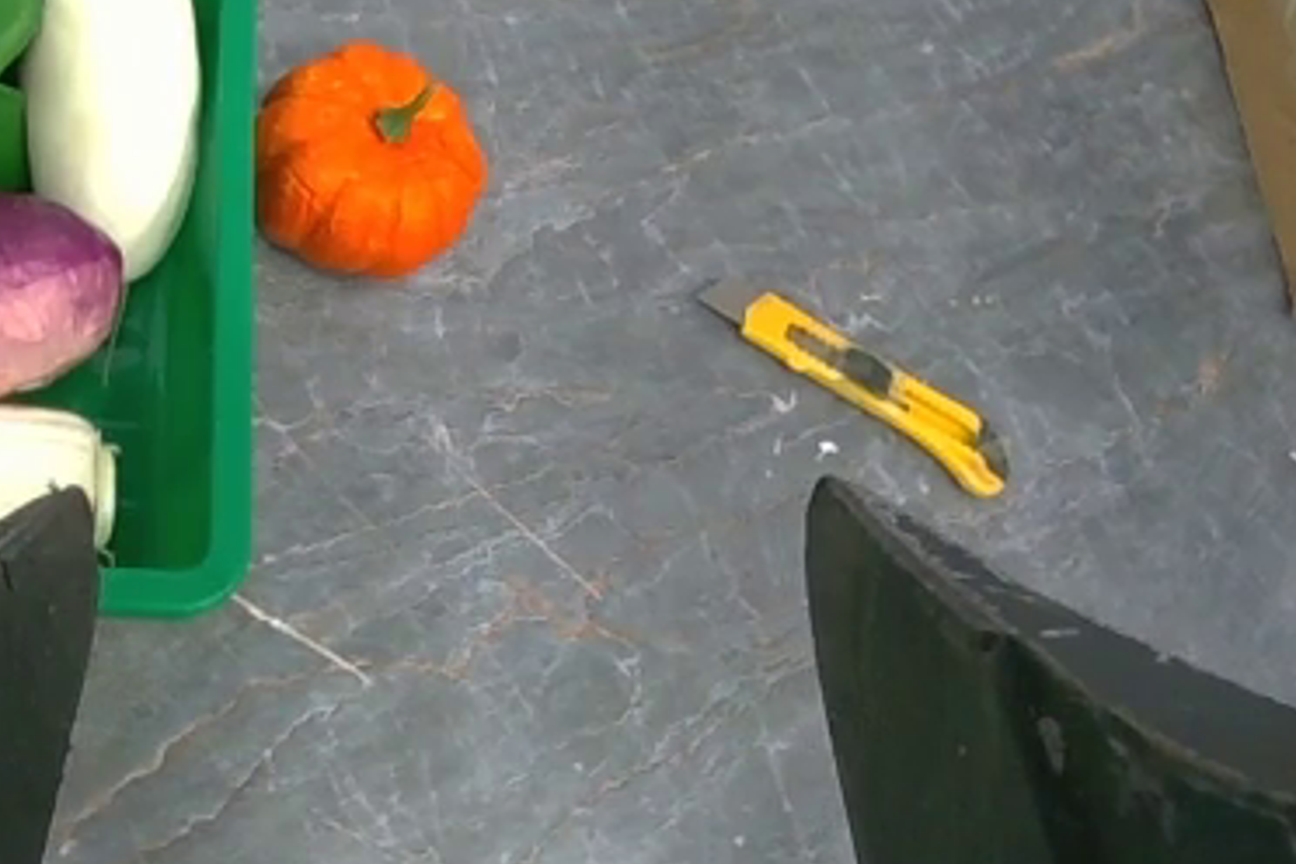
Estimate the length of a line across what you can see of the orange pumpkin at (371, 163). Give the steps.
True span ≈ 7.9 cm
Opposite edges: (371, 43), (371, 276)
Apparent span = 276 − 43 = 233 px
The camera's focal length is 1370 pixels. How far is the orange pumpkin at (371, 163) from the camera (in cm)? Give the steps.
Distance = focal length × true span ÷ apparent span = 1370 × 7.9 ÷ 233 = 46.5 cm
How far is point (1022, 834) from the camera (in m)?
0.093
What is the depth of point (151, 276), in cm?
44.2
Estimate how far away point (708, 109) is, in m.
0.579
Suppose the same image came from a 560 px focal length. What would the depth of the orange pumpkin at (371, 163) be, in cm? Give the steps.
Distance = focal length × true span ÷ apparent span = 560 × 7.9 ÷ 233 = 19.0 cm
